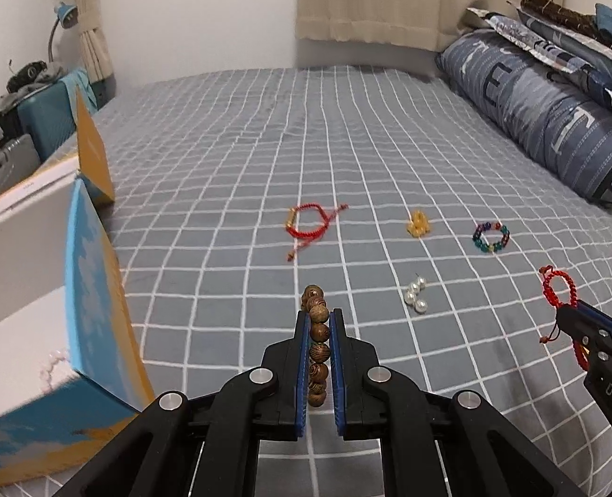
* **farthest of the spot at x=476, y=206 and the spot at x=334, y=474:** the spot at x=476, y=206
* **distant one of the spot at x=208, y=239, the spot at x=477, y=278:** the spot at x=208, y=239
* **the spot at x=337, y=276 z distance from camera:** 29.1 centimetres
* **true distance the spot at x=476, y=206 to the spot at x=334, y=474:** 40.9 centimetres
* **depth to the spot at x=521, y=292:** 26.5 centimetres
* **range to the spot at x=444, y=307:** 25.7 centimetres
